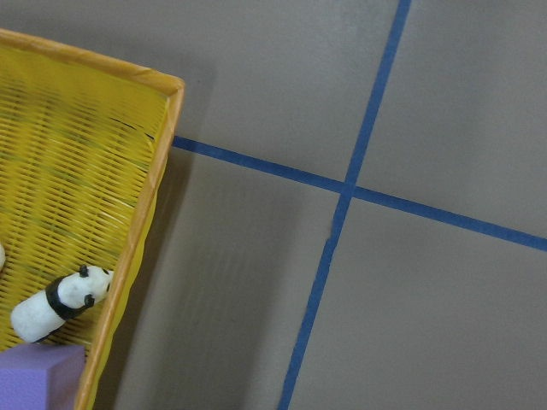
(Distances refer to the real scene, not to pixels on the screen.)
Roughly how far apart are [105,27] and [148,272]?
22.7 centimetres

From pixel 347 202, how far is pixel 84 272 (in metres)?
0.219

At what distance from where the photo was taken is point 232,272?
0.347m

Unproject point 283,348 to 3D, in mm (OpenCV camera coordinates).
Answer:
(8, 126, 344)

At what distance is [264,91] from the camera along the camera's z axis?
1.138 ft

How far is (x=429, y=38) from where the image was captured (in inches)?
13.15

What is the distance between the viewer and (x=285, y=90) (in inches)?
13.60

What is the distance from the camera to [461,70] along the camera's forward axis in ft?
1.086

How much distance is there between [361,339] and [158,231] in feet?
0.656

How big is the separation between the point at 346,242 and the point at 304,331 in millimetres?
86

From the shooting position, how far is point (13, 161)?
360 mm

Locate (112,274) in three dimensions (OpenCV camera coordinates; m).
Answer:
(-0.132, 0.058, 0.321)

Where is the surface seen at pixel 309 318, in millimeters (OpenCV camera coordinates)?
(30, 99, 342)

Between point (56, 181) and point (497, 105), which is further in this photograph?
point (56, 181)

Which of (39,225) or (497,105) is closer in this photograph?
(497,105)

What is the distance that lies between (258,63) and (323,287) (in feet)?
0.669

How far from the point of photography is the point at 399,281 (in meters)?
0.334

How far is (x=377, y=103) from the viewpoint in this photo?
338mm

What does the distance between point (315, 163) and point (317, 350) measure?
0.530ft

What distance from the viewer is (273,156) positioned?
13.59 inches
